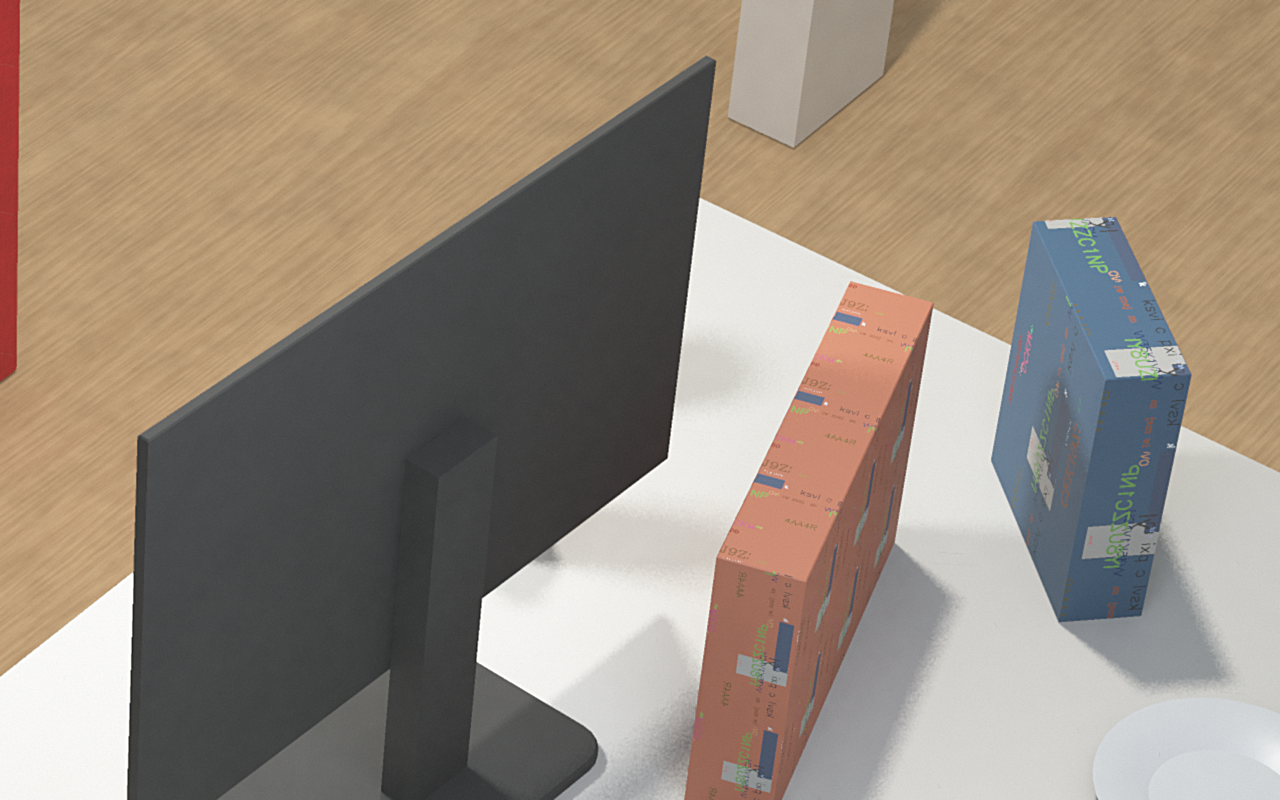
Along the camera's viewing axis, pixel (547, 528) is 2.96 metres out.
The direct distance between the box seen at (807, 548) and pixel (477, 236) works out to 0.30 metres.
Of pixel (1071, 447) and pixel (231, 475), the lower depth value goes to pixel (231, 475).
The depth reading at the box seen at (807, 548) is 2.85 metres.
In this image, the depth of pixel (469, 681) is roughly 2.90 metres.
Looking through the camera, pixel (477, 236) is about 2.71 metres away.
